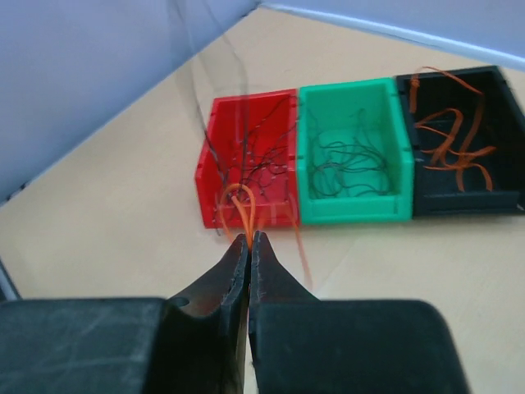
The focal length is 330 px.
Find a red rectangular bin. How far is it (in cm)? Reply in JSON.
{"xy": [265, 114], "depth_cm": 45.9}
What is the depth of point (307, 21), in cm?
66.0
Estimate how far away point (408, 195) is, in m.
0.335
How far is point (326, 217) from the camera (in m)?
0.365
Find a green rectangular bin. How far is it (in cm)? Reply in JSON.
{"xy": [354, 151], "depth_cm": 44.3}
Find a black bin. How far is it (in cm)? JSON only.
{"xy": [438, 196], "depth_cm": 33.4}
